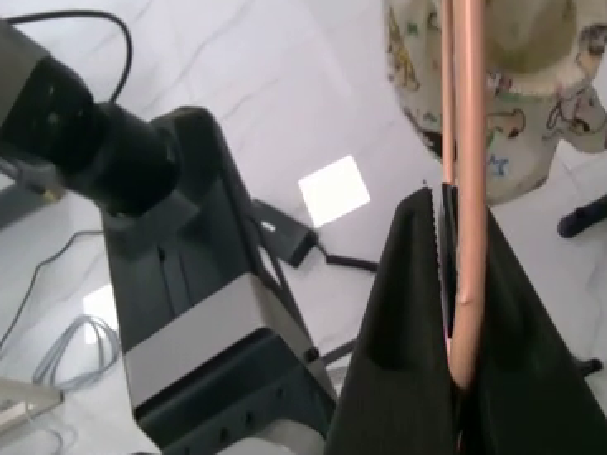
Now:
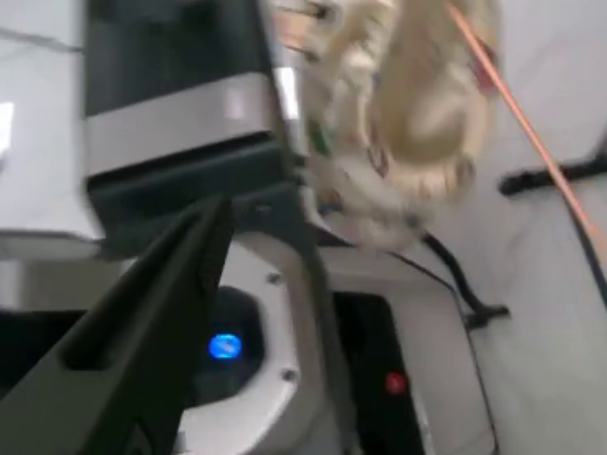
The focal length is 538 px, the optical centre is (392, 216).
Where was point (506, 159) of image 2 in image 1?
[561, 205]
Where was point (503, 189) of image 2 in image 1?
[565, 233]
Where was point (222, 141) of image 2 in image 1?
[234, 344]
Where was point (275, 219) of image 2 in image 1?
[293, 401]
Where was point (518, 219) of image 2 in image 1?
[589, 257]
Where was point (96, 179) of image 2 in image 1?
[142, 408]
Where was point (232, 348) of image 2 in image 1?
out of view
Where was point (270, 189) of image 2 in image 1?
[283, 373]
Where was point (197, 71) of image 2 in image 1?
[200, 286]
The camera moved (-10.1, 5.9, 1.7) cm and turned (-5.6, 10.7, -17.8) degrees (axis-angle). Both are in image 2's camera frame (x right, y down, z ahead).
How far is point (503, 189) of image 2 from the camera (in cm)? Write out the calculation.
Same point in image 1: (565, 233)
Lens distortion: small
Corrected for the turn = (565, 233) rotated by (5.6, -10.7, 17.8) degrees = (456, 216)
Parallax in x = 456 − 503 = -47 px
Pixels from centre = 456 − 392 = 64 px
Depth = (focal length × move right − pixels from centre × move ahead) / parallax = (538 × (-10.1) − 64 × 1.7) / (-47) = (-5433.8 − 108.8) / (-47) = -5542.6 / (-47) = 117.9 cm
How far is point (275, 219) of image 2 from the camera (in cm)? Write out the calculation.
Same point in image 1: (293, 401)
Lens distortion: small
Corrected for the turn = (293, 401) rotated by (5.6, -10.7, 17.8) degrees = (143, 298)
Parallax in x = 143 − 275 = -132 px
Pixels from centre = 143 − 392 = -249 px
Depth = (focal length × move right − pixels from centre × move ahead) / parallax = (538 × (-10.1) − (-249) × 1.7) / (-132) = (-5433.8 − (-423.3)) / (-132) = -5010.5 / (-132) = 38.0 cm
